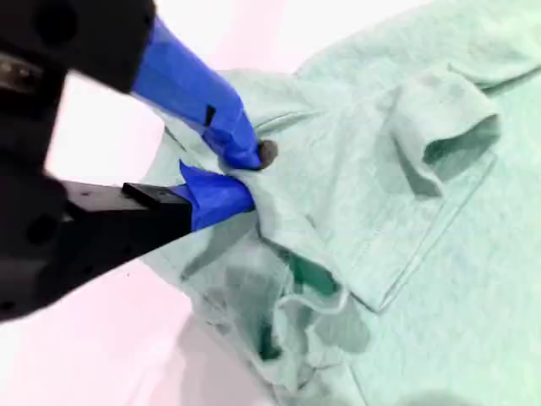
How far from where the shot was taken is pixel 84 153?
0.311m

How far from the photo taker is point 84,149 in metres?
0.312

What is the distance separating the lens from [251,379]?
0.166m

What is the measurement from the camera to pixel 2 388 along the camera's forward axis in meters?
0.274
